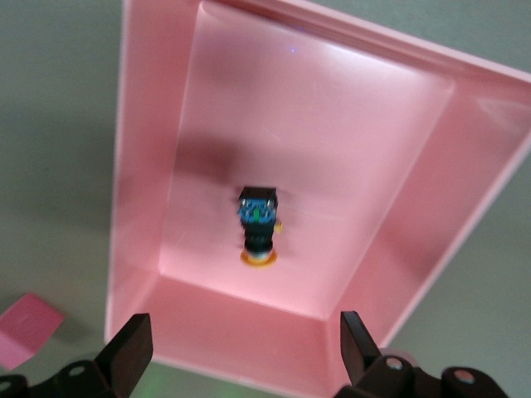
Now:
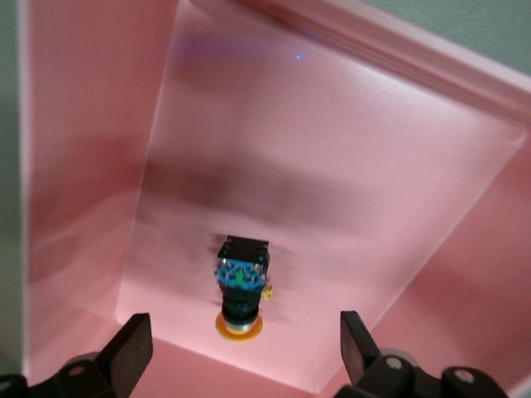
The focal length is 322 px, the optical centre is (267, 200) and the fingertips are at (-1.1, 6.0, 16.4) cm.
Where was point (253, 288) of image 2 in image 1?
[267, 222]
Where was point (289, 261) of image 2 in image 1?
[292, 204]
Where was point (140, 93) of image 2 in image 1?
[174, 88]
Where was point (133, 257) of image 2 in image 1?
[171, 214]
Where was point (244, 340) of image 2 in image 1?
[264, 266]
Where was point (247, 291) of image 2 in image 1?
[263, 225]
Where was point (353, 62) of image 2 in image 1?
[327, 44]
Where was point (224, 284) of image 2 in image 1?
[245, 221]
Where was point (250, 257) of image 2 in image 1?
[263, 197]
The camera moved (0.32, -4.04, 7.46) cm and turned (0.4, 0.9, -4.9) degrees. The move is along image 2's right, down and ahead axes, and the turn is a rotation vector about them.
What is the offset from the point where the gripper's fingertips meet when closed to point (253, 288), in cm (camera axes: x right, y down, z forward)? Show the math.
Match in image 1: (267, 222)
Lens distortion: small
With the camera's turn undone = (267, 222) rotated by (-0.4, -0.9, 4.9) degrees = (260, 224)
Parallax in y = 224 - 288 = -64 px
Pixels from centre = 224 - 200 = 24 px
Depth = (focal length * move down - pixels from centre * move ahead) / parallax = (322 * (-4.04) - 24 * 7.46) / (-64) = (-1300.88 - 179.04) / (-64) = -1479.92 / (-64) = 23.1 cm
Right of the camera = (x - centre x) * depth / focal length = (253 - 267) * 23.1 / 322 = -1.0 cm
Down from the camera = (y - centre y) * depth / focal length = (288 - 200) * 23.1 / 322 = 6.3 cm
Offset = (right, down, depth) - fingertips = (-1.0, 6.3, 23.1) - (-1.1, 6.0, 16.4) = (0.1, 0.3, 6.7) cm
Between the fingers? no
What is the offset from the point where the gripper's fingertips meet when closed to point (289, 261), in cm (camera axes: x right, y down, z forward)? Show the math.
Match in image 1: (292, 204)
Lens distortion: small
With the camera's turn undone = (292, 204) rotated by (-0.4, -0.9, 4.9) degrees = (286, 208)
Parallax in y = 208 - 261 = -53 px
Pixels from centre = 208 - 200 = 8 px
Depth = (focal length * move down - pixels from centre * move ahead) / parallax = (322 * (-4.04) - 8 * 7.46) / (-53) = (-1300.88 - 59.68) / (-53) = -1360.56 / (-53) = 25.7 cm
Right of the camera = (x - centre x) * depth / focal length = (289 - 267) * 25.7 / 322 = 1.8 cm
Down from the camera = (y - centre y) * depth / focal length = (261 - 200) * 25.7 / 322 = 4.9 cm
Offset = (right, down, depth) - fingertips = (1.8, 4.9, 25.7) - (-1.1, 6.0, 16.4) = (2.9, -1.1, 9.3) cm
Between the fingers? no
